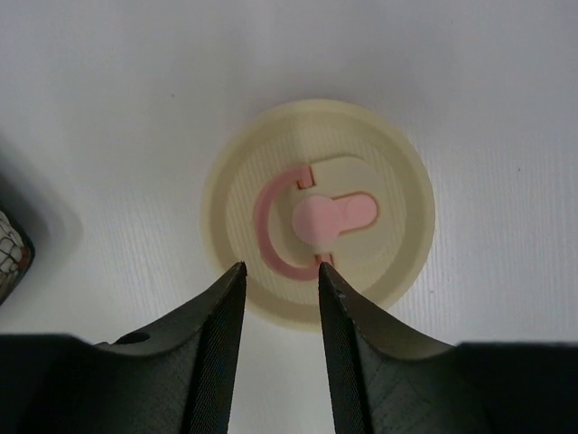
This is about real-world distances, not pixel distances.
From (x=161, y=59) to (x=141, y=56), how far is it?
1.4 cm

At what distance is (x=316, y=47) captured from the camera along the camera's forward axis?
0.722 feet

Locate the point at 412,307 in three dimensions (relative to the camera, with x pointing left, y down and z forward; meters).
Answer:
(-0.087, 0.062, 0.249)

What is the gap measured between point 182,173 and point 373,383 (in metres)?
0.21

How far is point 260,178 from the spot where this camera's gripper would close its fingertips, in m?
0.06

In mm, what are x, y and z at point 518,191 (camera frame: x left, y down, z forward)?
(-150, -19, 229)

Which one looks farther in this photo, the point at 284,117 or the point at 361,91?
the point at 361,91

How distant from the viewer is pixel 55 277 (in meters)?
0.27

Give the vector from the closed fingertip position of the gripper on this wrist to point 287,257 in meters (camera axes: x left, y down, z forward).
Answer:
(-0.003, 0.000, 0.045)

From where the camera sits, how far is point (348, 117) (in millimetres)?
178

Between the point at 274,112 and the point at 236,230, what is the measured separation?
0.210ft

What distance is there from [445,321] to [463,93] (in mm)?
154

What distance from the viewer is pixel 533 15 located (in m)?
0.21

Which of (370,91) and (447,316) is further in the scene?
(447,316)

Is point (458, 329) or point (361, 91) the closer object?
point (361, 91)

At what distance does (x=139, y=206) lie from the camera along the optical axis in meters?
0.25

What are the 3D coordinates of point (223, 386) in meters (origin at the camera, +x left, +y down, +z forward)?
(0.018, 0.046, 0.098)

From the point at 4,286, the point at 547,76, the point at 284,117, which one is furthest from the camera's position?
the point at 4,286

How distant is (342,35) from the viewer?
21.8cm

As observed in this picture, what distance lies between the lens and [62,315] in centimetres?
27.1

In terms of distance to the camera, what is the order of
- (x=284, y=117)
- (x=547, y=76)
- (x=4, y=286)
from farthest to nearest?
(x=4, y=286)
(x=547, y=76)
(x=284, y=117)

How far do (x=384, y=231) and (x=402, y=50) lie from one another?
117 millimetres

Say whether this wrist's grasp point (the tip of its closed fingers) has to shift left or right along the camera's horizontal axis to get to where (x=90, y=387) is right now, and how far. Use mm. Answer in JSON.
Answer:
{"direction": "left", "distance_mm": 18}

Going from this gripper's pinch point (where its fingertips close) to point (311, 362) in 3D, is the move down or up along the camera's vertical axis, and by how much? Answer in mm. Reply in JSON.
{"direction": "down", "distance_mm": 86}

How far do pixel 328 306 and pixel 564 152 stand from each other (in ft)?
0.68

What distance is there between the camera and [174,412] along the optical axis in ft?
0.20

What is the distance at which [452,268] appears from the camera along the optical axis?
24.2 cm
